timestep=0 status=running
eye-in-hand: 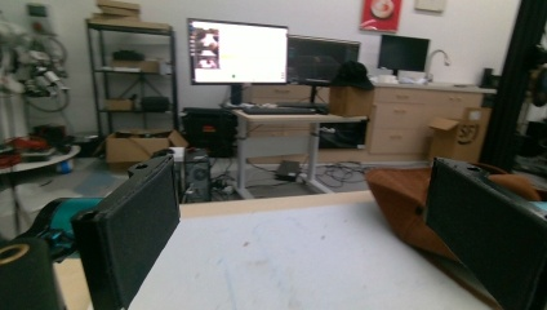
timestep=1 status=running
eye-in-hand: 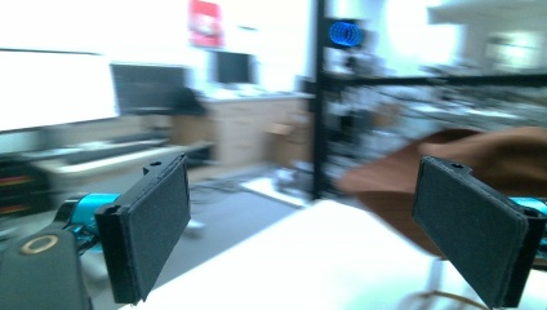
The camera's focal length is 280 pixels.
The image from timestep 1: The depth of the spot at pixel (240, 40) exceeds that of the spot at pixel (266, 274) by 3.15m.
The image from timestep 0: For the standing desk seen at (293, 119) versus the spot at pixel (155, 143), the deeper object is the spot at pixel (155, 143).
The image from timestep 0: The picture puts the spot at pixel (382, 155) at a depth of 3.20m.
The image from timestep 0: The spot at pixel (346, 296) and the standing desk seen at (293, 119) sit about 1.31m from each other.
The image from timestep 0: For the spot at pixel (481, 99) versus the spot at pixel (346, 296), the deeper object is the spot at pixel (481, 99).
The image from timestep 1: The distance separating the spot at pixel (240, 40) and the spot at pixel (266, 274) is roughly 3.62m.
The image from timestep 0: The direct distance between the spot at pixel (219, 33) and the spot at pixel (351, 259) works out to 1.62m.
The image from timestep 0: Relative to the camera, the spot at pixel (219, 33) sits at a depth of 1.66m.
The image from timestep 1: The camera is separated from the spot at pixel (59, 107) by 1.43m.
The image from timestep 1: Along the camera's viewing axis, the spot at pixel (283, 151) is 3.36m out.
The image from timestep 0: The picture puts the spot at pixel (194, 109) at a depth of 2.79m.
